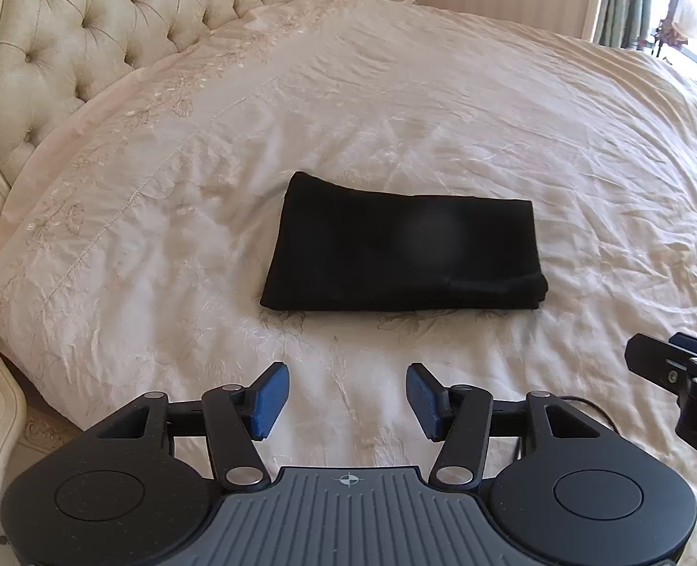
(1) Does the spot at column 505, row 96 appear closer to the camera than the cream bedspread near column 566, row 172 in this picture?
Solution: no
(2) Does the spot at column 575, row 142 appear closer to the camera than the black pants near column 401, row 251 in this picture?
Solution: no
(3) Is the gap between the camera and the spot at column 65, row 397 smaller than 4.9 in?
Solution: no
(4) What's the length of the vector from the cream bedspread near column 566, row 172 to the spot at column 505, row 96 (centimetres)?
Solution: Around 29.7 cm, point to point.
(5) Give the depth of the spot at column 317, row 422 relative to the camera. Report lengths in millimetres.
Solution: Roughly 302 mm.
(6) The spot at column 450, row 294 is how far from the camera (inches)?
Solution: Its depth is about 14.6 in.
